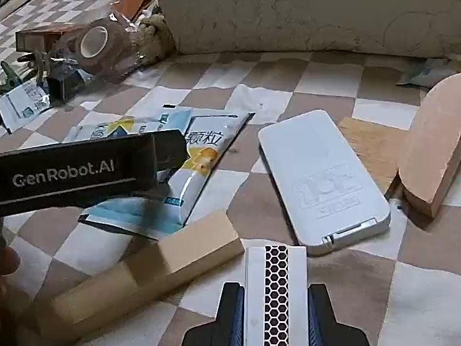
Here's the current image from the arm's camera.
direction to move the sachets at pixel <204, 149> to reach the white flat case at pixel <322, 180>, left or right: right
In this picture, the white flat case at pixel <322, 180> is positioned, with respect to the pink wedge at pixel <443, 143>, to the left.
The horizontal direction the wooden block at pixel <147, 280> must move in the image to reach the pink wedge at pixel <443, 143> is right.
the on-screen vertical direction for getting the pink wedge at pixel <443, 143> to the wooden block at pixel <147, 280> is down
